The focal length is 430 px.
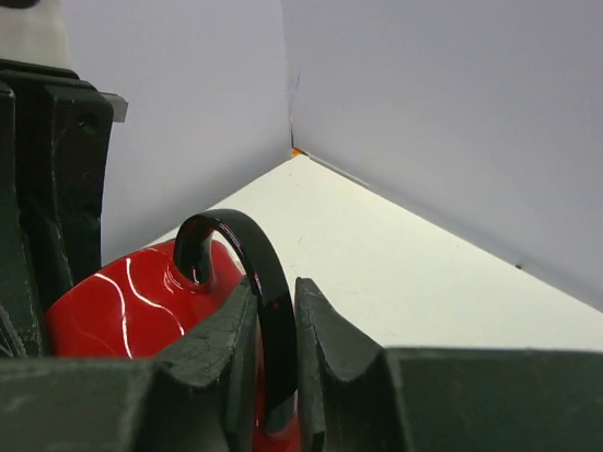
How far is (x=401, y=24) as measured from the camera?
64.6 cm

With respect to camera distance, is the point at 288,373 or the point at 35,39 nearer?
the point at 288,373

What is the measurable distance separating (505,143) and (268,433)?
2.011 ft

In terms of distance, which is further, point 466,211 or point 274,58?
point 274,58

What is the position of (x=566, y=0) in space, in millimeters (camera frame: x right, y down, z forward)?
(293, -250, 486)

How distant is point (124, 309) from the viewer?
0.134 m

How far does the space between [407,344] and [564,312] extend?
23.6cm

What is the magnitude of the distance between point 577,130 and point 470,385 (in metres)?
0.625

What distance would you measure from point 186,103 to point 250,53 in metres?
0.156

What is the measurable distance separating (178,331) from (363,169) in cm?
77.0

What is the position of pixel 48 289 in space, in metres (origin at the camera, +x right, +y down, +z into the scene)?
(-0.085, 0.021, 0.141)

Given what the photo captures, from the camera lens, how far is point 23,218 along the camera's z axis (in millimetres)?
142

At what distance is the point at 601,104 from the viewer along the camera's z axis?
1.684 feet

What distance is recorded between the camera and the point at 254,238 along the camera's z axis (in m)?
0.131

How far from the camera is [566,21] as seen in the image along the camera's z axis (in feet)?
1.626

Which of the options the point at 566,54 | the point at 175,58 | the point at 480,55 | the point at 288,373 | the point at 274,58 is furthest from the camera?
the point at 274,58

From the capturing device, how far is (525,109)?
58.0 cm

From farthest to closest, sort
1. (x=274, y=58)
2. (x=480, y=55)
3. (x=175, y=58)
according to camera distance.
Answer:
(x=274, y=58), (x=175, y=58), (x=480, y=55)

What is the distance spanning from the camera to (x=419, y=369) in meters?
0.034

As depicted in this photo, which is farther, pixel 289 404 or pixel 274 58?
pixel 274 58

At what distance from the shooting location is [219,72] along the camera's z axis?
2.513 feet

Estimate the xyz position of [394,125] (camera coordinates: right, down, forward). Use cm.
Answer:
(16.1, -17.5, 75.7)

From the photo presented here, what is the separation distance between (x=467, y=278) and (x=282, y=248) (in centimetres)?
30.2
